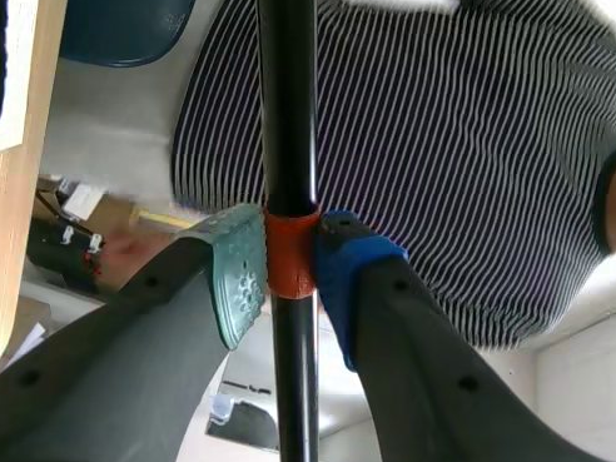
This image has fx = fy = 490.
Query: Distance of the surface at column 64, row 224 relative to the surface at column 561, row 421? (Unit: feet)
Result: 7.8
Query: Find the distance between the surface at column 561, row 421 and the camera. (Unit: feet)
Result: 7.7
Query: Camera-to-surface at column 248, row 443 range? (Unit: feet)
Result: 7.6
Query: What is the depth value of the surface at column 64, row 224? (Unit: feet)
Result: 5.8
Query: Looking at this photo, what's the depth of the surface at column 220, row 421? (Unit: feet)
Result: 7.7
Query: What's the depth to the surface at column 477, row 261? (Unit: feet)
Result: 1.8
